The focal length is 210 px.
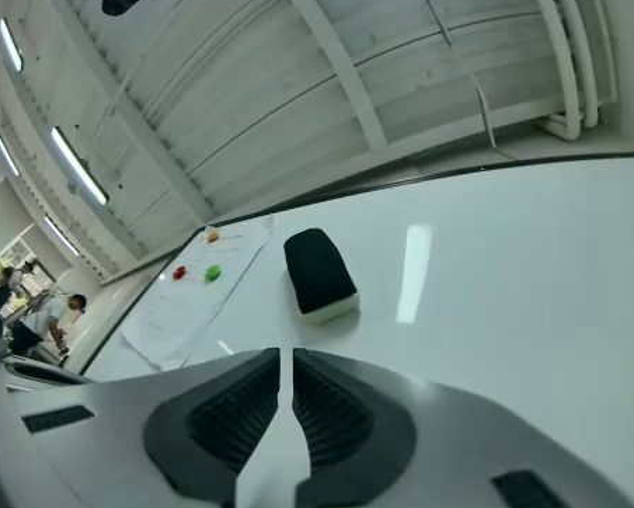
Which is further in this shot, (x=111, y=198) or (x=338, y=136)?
(x=111, y=198)

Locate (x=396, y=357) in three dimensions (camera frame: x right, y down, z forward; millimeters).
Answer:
(59, 75, 148)

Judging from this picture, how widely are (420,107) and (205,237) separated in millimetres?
1480

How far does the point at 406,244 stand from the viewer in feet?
0.770

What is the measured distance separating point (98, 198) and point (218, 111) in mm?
1856

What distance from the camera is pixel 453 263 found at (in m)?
0.194

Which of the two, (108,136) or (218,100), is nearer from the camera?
(218,100)

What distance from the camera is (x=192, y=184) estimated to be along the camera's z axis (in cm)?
184.5

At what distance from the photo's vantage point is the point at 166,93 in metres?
1.229

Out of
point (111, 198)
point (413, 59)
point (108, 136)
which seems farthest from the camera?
point (111, 198)

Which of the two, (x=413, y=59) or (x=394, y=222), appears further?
(x=413, y=59)

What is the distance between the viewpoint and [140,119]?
4.422 ft

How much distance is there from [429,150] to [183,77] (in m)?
1.937

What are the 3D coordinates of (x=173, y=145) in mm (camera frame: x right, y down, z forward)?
(-1338, -1035, 1579)

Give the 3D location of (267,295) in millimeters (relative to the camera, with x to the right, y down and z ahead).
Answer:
(-57, 49, 241)

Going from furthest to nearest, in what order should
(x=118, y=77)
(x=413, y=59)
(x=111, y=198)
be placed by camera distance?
(x=111, y=198)
(x=118, y=77)
(x=413, y=59)

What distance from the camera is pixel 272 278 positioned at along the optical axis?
0.261 meters

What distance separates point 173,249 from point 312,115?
2329mm

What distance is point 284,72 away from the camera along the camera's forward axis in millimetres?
1123

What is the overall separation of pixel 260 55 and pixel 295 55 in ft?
0.802

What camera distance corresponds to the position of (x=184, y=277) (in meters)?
0.343

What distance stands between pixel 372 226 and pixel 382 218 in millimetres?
22

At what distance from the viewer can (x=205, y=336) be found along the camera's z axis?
0.706ft
